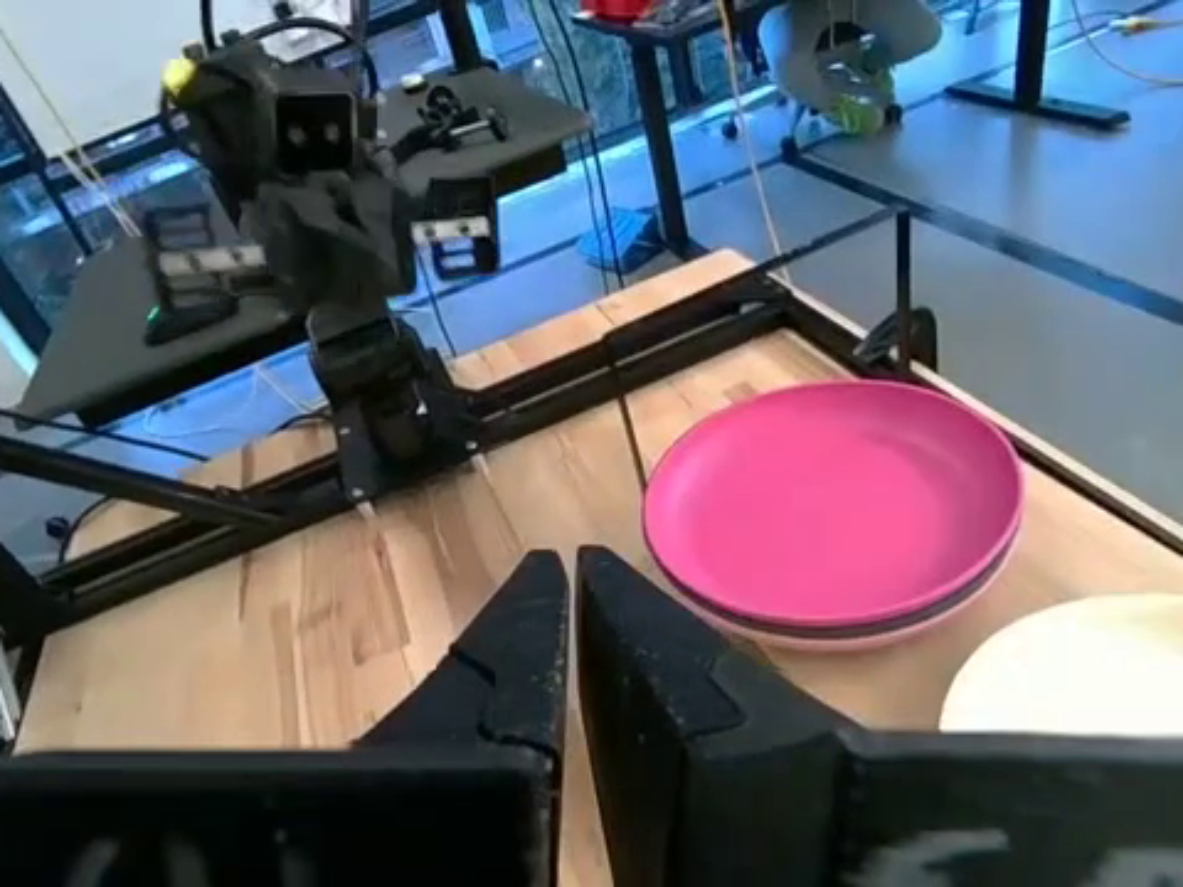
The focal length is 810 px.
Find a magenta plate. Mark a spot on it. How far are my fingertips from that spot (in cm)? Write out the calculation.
Where the fingertips would meet: at (570, 584), depth ~ 10.9 cm
Magenta plate: at (834, 494), depth ~ 46.5 cm
Ahead = object depth - fingertip depth = 46.5 - 10.9 = 35.6 cm
Right of the fingertips ~ 18.8 cm
Down from the fingertips ~ 0.9 cm
Total distance = sqrt(ahead**2 + right**2 + down**2) = sqrt(35.6**2 + 18.8**2 + 0.9**2) = 40.3 cm
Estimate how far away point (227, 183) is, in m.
0.42
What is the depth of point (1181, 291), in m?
1.92
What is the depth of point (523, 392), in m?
0.77
